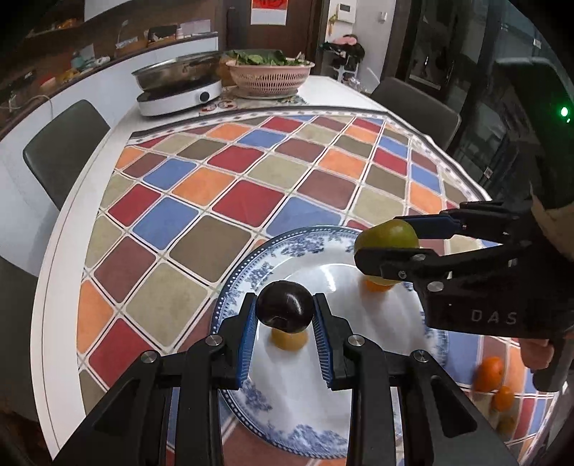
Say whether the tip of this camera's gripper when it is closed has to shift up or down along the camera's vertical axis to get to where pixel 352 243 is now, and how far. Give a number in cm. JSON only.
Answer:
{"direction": "up", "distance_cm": 3.5}

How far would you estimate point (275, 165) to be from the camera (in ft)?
1.020

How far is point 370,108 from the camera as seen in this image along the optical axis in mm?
553

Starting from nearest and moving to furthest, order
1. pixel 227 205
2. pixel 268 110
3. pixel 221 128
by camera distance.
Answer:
1. pixel 227 205
2. pixel 221 128
3. pixel 268 110

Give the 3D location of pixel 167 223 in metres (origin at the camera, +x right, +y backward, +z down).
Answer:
(-0.139, -0.235, -0.024)

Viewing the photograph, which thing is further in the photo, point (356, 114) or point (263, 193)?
point (356, 114)

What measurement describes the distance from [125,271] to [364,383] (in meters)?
0.242

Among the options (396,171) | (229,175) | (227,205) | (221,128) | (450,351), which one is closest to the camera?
(450,351)

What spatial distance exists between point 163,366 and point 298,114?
521 millimetres

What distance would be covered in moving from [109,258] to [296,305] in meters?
0.233

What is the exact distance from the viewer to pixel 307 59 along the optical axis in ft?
5.229

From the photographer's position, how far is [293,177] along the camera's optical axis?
0.969 ft

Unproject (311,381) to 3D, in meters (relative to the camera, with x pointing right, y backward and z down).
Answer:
(0.021, -0.148, 0.109)

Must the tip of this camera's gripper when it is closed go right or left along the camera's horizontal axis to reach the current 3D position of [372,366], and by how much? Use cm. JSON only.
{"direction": "right", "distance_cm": 2.9}

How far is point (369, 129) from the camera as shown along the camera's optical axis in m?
0.434

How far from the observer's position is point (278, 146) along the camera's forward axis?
0.346 metres

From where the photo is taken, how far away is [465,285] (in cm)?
6.1

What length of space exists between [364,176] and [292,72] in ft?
1.143

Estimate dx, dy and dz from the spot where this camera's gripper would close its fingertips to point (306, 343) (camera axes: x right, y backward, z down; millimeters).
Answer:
(18, -37, 47)

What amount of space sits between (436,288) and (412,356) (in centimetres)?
2.9

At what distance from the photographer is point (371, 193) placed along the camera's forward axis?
29.0 cm

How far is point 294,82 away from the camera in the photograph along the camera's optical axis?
457mm

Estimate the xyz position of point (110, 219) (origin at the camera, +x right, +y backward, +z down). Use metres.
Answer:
(-0.241, -0.234, -0.034)

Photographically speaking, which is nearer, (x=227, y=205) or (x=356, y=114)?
(x=227, y=205)

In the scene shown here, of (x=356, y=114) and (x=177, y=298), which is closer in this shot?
(x=177, y=298)

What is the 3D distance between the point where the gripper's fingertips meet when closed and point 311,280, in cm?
7.5

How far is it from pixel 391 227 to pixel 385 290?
0.296 ft
